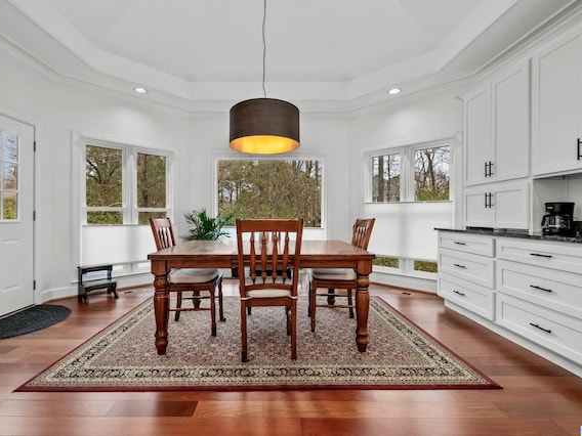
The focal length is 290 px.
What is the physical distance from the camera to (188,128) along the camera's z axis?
181 inches

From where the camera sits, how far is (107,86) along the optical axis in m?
3.69

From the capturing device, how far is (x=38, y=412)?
1.48 metres

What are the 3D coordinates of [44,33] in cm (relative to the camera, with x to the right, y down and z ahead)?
(-234, -176, 264)

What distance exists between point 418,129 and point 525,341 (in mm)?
2805

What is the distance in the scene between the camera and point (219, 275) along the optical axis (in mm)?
2688

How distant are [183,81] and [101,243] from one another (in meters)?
2.57

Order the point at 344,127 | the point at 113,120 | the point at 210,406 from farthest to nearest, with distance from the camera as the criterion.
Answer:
the point at 344,127 → the point at 113,120 → the point at 210,406

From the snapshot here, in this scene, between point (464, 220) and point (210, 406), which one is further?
point (464, 220)

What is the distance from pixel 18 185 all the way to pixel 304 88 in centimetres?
376

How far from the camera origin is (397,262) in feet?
14.4

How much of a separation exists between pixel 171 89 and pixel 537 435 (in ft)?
15.8

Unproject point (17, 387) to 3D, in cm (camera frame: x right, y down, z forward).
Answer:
(-166, 103, 168)

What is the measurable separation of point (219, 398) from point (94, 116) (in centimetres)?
389

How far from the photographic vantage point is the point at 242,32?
334 cm

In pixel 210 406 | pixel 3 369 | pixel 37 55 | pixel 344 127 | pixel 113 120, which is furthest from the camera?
pixel 344 127

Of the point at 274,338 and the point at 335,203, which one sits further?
the point at 335,203

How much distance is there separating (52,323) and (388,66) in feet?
16.0

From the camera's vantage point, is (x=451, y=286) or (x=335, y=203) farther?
(x=335, y=203)

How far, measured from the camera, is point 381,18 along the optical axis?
3.21m

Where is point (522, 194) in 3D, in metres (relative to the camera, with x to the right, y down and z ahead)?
(2.07, -0.21, 2.68)

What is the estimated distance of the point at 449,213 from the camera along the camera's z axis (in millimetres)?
3896

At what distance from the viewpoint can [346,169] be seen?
15.3ft
